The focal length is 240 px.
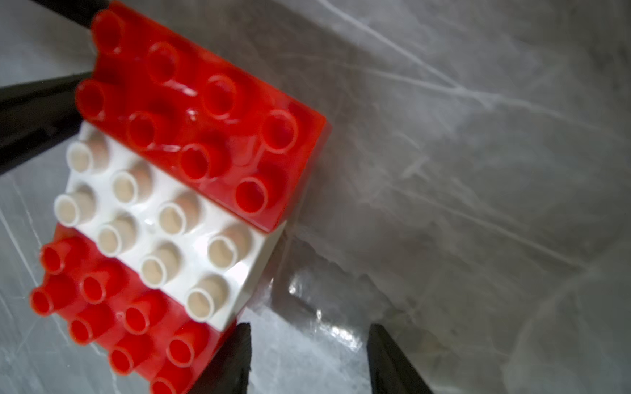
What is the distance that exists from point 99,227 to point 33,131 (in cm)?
3.1

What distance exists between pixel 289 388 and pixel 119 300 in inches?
3.26

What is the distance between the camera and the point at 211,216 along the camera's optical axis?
2.61 inches

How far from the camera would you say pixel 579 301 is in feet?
0.286

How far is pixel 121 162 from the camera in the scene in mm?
68

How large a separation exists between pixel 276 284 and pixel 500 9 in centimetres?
12.4

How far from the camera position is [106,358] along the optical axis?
0.133 m

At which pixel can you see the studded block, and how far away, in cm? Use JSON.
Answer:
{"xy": [174, 193], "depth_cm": 6.7}

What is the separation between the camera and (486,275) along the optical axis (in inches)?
3.60

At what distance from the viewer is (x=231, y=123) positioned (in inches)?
2.40

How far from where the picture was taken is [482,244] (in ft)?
0.296

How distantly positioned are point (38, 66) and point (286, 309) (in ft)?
0.535

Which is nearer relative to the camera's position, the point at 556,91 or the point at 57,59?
the point at 556,91

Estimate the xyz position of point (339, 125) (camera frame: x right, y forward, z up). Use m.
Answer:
(0.009, 0.094, 0.026)

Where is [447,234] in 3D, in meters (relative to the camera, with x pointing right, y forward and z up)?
(0.049, 0.092, -0.013)

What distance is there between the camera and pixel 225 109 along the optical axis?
0.060 m

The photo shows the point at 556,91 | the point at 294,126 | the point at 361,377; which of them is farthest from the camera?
the point at 361,377

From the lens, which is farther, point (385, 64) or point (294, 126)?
point (385, 64)
